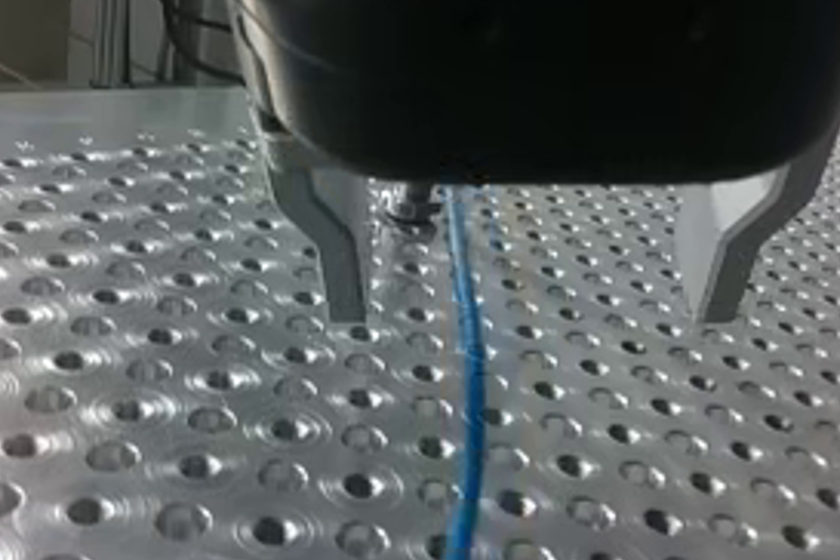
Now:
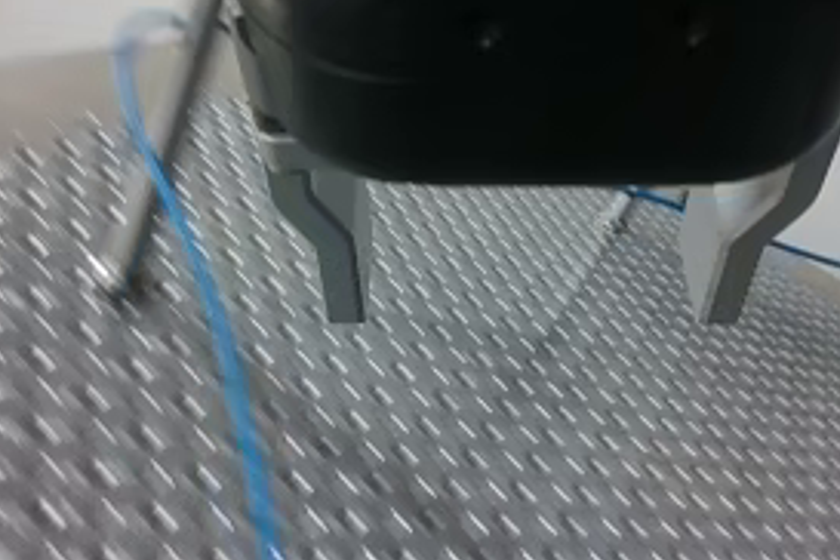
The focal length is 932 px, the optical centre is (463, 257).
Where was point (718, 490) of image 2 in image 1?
out of view
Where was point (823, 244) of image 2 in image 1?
out of view
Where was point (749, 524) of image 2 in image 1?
out of view
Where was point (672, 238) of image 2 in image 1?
out of view
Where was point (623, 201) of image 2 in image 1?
out of view
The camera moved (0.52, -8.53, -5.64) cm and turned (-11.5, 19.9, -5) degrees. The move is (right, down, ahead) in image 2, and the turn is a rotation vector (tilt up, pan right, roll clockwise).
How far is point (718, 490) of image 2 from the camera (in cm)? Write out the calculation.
Match in image 1: out of view, so can't triangulate
Estimated depth ≈ 38.4 cm
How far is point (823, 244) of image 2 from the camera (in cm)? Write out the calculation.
Match in image 1: out of view, so can't triangulate
Estimated depth ≈ 113.4 cm
